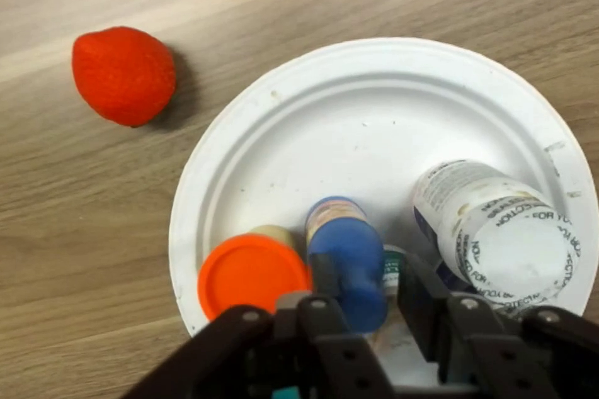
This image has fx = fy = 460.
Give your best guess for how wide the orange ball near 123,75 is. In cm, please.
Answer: about 4.4 cm
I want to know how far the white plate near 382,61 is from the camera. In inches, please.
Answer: about 8.3 in
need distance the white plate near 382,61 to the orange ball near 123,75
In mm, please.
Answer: about 115 mm
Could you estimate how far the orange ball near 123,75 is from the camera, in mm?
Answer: about 198 mm
